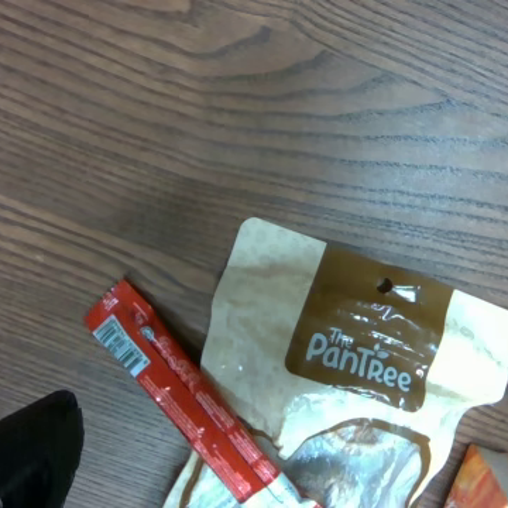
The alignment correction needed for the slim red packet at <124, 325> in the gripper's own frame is 9.7 centimeters left and 6.2 centimeters down.
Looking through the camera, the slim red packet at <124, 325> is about 23.2 centimeters away.
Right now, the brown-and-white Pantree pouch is 12.7 centimeters from the gripper tips.
